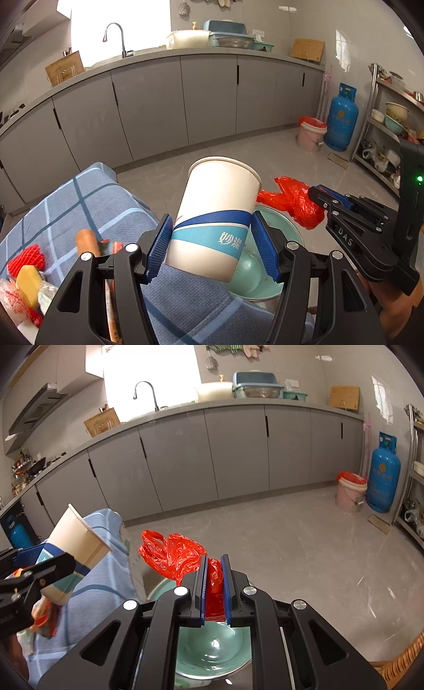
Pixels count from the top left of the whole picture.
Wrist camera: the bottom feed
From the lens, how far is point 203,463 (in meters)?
1.039

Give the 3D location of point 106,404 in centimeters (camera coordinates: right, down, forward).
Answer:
(-103.3, -112.3, 103.6)

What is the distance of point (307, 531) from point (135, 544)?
3.764 feet

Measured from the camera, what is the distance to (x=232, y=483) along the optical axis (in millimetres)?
1151

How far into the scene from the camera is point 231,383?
790 millimetres

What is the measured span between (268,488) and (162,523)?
0.857m

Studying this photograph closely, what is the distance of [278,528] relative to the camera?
0.976 meters

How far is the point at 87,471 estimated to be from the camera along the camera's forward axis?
2.981 feet

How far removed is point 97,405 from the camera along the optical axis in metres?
1.035

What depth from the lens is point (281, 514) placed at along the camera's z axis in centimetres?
108.3

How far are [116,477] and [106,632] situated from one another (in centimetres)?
118.7

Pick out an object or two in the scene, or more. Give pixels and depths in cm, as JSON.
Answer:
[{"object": "green basin", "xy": [212, 658], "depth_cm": 28.2}]

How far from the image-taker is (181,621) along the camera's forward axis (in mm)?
62

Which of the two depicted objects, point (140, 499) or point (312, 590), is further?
point (140, 499)

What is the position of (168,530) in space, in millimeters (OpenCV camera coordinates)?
(-312, 81, 1133)

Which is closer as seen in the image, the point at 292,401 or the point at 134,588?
the point at 134,588

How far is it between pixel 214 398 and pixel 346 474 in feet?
3.589

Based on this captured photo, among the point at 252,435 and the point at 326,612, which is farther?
the point at 252,435
